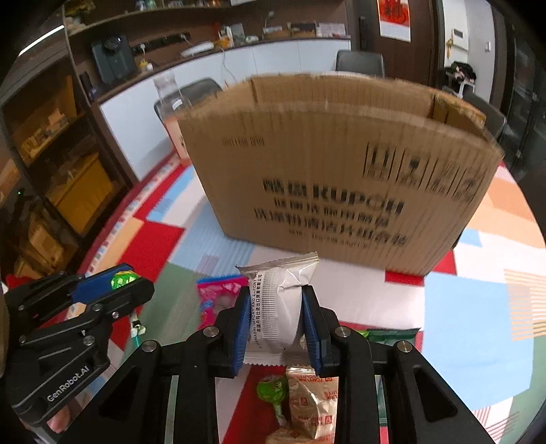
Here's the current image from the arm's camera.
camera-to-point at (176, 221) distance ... 28 centimeters
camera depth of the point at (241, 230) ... 22 centimeters
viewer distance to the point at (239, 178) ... 16 centimeters
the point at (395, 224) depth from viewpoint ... 14 centimeters
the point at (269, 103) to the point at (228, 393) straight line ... 32 centimeters
